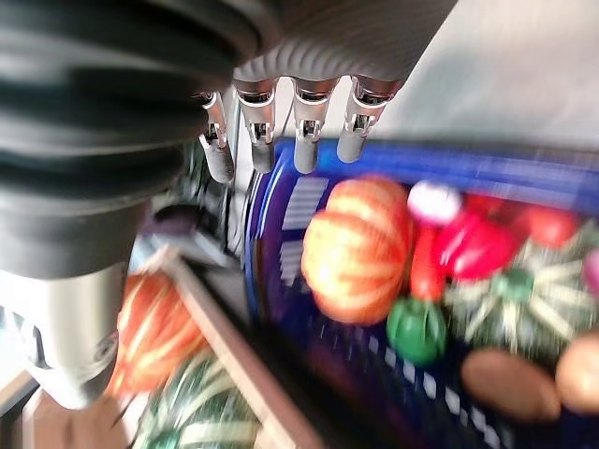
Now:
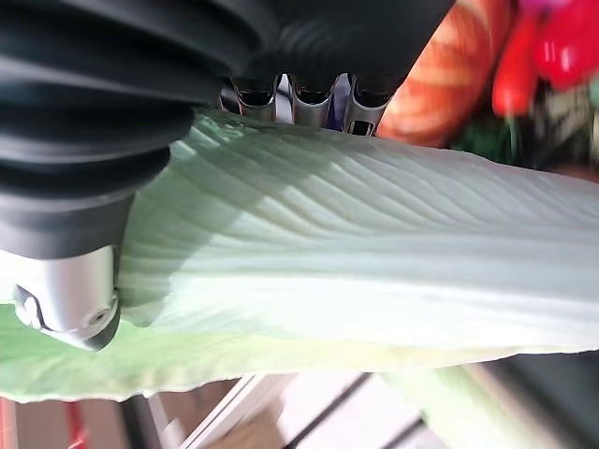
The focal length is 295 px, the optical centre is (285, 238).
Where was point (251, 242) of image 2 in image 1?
out of view
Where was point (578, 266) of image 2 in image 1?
out of view
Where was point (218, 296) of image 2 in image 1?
out of view
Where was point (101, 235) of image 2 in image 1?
on the gripper
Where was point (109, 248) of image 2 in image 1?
on the gripper
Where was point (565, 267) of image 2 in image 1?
out of view
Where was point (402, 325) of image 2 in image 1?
out of view
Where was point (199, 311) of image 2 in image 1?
out of view
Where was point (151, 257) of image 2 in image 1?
out of view
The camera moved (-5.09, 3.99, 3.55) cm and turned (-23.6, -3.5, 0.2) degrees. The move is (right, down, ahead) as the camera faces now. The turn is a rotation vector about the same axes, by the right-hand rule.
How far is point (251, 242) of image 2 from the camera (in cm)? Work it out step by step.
In image 1: out of view, so can't triangulate
Depth by eye ≈ 8.9 cm
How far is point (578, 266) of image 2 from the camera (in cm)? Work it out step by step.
In image 1: out of view, so can't triangulate
Depth by eye ≈ 9.4 cm
